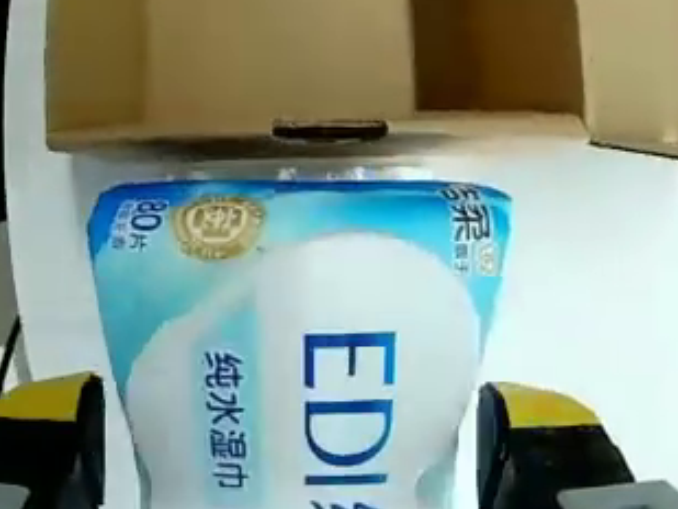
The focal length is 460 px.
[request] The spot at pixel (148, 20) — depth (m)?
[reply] 0.154 m
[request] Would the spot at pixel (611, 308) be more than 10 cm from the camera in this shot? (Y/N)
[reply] Y
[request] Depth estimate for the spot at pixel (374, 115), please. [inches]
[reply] 6.7 in
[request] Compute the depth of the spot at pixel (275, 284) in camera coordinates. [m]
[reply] 0.065 m
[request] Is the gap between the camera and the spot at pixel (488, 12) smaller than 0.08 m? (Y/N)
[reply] N
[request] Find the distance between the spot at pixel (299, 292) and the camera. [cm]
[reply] 6.5 cm
